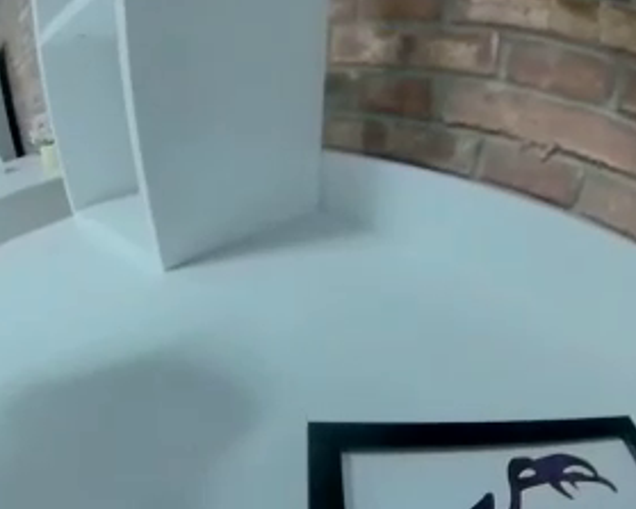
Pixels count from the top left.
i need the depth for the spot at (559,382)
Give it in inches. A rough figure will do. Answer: Estimated at 8 inches.
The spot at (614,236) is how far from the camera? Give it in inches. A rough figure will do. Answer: 10 inches from the camera.
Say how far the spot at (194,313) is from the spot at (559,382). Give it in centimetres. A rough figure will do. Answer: Around 27 centimetres.
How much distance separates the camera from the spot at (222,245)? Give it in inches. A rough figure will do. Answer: 14 inches from the camera.
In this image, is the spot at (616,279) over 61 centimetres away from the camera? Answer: no
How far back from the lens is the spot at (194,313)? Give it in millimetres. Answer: I'd estimate 248 millimetres.
